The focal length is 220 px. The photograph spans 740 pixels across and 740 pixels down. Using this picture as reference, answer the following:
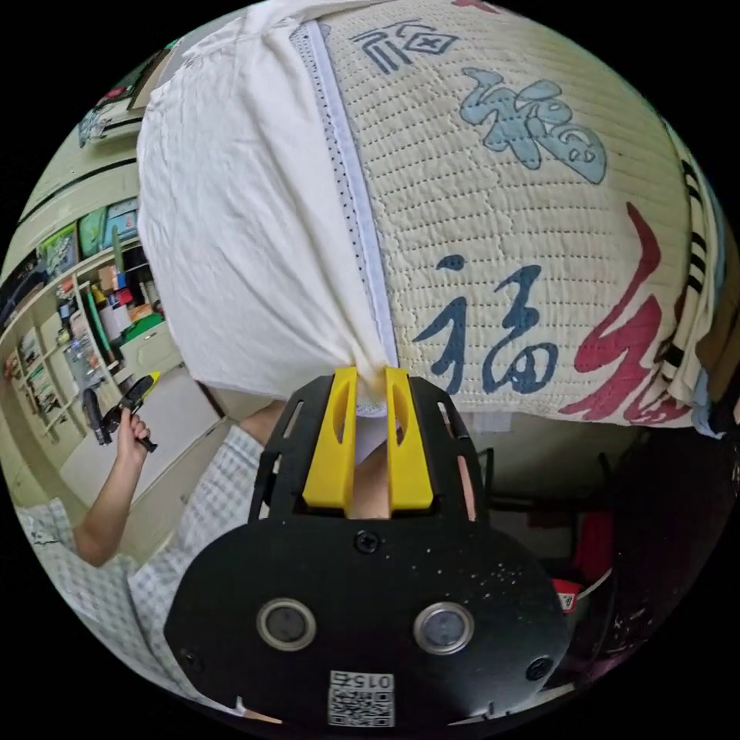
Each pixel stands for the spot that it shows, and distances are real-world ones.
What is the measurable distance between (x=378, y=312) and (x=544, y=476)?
1.31m

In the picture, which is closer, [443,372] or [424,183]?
[424,183]

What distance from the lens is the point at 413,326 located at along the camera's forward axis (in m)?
0.18

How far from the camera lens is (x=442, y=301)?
156 mm

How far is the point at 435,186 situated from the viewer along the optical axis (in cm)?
11.1

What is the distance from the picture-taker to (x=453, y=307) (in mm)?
153

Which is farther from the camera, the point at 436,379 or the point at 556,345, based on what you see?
the point at 436,379

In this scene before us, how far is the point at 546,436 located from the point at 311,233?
1118 mm

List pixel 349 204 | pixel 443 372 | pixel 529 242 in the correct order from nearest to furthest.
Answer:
1. pixel 529 242
2. pixel 349 204
3. pixel 443 372

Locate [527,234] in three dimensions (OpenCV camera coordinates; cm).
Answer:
(10.0, -9.0, 10.0)

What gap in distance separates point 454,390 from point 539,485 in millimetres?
1288

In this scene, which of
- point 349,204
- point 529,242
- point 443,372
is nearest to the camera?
point 529,242

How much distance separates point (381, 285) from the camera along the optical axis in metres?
0.17

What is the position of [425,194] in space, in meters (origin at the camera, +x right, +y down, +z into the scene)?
(0.038, -0.126, 0.118)

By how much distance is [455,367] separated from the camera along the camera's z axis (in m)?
0.18

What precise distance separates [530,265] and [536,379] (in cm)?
8.8

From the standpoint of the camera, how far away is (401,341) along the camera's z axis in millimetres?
188

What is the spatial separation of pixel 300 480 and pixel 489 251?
166mm

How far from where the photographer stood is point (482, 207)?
0.10 meters

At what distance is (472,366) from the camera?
169mm

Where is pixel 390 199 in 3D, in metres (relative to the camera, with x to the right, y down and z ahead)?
(0.015, -0.132, 0.131)

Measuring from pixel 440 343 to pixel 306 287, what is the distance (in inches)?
4.79

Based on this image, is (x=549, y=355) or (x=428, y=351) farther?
(x=428, y=351)
